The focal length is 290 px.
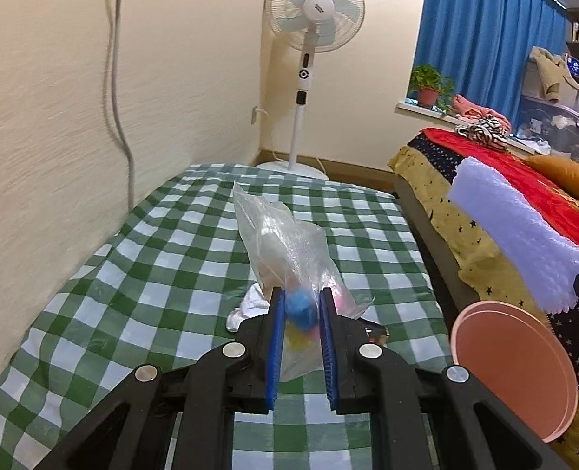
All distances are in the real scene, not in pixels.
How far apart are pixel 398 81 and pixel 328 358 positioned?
1661mm

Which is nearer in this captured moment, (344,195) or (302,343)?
(302,343)

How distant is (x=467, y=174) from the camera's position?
15.6cm

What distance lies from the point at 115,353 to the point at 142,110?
0.362 metres

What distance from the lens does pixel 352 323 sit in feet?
0.312

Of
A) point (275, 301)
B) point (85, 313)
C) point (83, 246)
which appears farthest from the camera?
point (83, 246)

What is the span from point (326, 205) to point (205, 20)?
0.500 m

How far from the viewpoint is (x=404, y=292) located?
1.134 feet

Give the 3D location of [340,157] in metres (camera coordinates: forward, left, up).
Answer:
(1.619, -0.299, 0.457)

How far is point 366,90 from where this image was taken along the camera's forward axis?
1.394 meters

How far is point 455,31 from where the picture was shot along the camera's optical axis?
1.556 metres

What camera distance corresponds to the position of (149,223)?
0.398 m

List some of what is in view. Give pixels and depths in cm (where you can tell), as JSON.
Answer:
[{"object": "checked cloth", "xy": [127, 293], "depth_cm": 28.2}, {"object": "clear plastic bag", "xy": [287, 247]}]

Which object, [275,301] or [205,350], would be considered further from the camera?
[205,350]

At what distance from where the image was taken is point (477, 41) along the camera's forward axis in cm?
154.8

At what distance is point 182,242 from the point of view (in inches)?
15.12

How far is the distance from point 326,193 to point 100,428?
1.844 feet

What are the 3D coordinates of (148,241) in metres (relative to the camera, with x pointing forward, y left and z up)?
(0.361, 0.195, -0.011)
